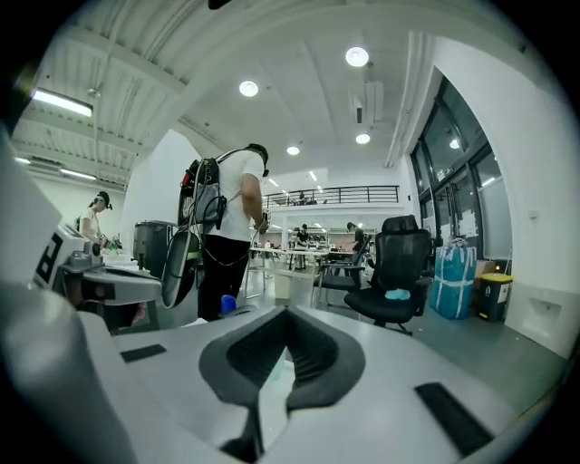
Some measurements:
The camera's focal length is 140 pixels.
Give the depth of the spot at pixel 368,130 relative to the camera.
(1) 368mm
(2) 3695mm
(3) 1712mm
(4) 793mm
2
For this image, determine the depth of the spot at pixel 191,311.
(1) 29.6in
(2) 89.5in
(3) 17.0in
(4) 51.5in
4
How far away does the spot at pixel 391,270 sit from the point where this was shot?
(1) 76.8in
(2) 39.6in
2
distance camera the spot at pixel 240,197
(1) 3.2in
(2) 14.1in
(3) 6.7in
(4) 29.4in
4
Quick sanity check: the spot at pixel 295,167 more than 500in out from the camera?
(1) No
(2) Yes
1
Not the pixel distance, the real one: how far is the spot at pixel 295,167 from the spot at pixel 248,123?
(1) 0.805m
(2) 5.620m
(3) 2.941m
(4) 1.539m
3
